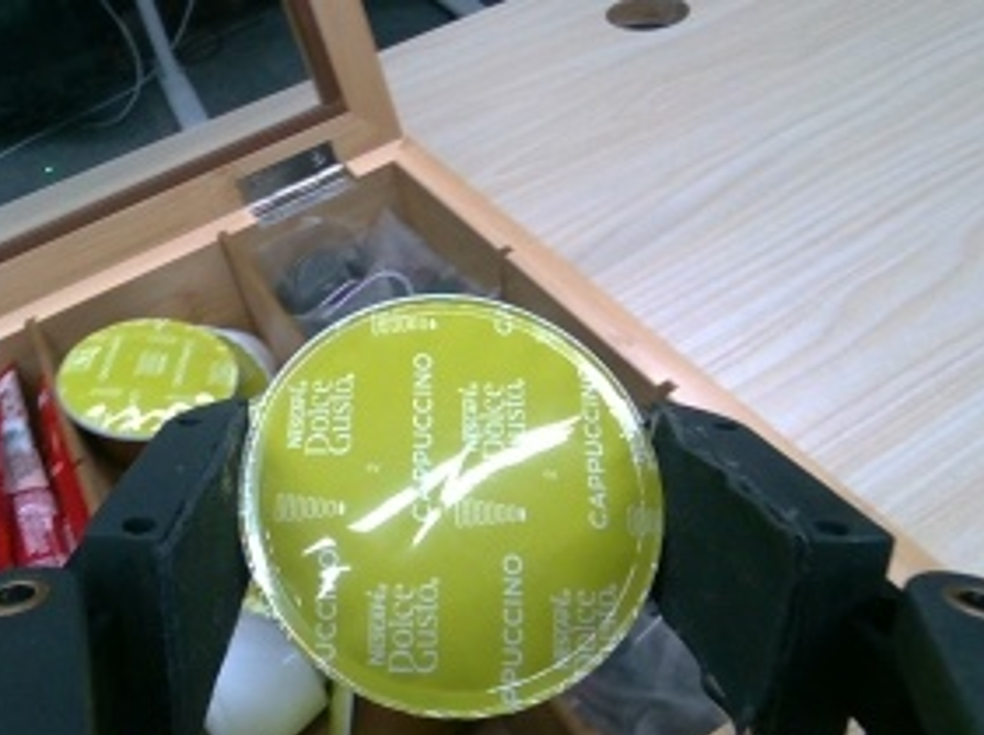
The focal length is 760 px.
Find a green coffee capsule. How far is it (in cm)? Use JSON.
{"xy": [449, 505], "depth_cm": 8.6}
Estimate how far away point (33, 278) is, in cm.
25.5
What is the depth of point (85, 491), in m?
0.202
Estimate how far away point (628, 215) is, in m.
0.350
